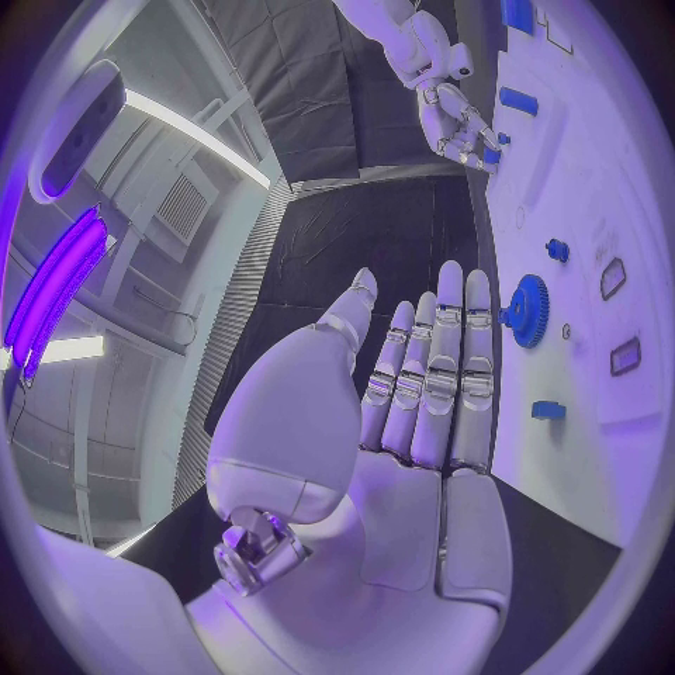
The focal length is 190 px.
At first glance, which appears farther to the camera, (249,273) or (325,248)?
(249,273)

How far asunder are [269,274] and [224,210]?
3.981ft

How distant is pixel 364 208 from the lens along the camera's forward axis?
96.5 centimetres

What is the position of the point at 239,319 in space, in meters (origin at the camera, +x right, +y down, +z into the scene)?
(-0.696, -0.119, 1.197)

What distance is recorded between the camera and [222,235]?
5.099 ft

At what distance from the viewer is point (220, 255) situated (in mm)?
1491

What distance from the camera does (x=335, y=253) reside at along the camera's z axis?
0.97m

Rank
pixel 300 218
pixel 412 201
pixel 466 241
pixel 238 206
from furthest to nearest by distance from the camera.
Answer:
1. pixel 238 206
2. pixel 300 218
3. pixel 412 201
4. pixel 466 241

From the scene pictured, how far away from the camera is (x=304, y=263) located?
3.445ft

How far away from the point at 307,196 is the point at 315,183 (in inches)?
4.42

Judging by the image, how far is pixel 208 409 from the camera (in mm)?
1091

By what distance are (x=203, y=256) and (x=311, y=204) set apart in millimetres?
1193

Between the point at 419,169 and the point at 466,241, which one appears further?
the point at 419,169

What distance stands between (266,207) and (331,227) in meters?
0.88

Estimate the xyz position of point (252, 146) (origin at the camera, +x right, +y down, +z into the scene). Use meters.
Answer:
(-1.114, -1.967, 1.765)

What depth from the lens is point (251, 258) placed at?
134.2 centimetres

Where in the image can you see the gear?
(529,311)

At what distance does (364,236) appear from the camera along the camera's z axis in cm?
91.4
